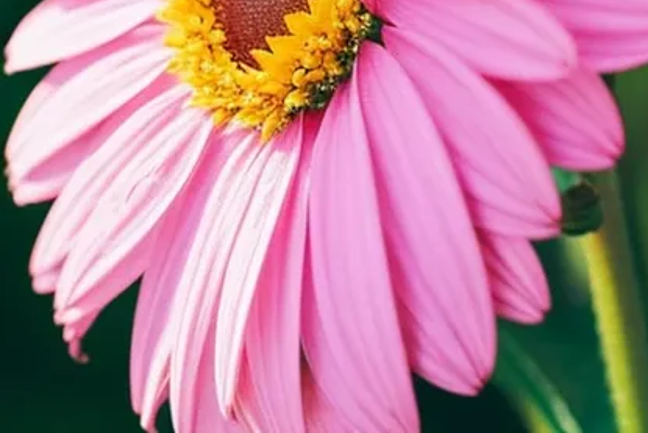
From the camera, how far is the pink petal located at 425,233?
I'd estimate 18.3 cm.

